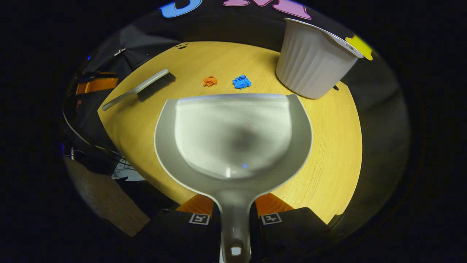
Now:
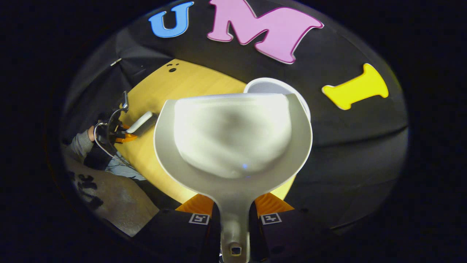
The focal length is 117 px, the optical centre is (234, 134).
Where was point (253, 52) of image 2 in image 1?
[272, 12]
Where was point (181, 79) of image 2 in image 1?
[193, 51]
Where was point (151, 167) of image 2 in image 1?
[145, 143]
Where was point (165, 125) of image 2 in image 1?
moved
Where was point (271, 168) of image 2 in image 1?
moved
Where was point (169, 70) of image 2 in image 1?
[179, 49]
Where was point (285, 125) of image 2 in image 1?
moved
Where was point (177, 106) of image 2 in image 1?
moved
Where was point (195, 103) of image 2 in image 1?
moved
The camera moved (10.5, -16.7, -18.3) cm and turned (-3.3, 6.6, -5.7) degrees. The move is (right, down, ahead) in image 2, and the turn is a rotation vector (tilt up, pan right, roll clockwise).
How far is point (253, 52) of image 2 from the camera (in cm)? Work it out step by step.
Match in image 1: (272, 12)
Lens distortion: too large to triangulate
Depth ≈ 33.0 cm
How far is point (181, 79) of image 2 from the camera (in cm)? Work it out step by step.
Match in image 1: (193, 51)
Lens distortion: too large to triangulate
Depth ≈ 55.9 cm
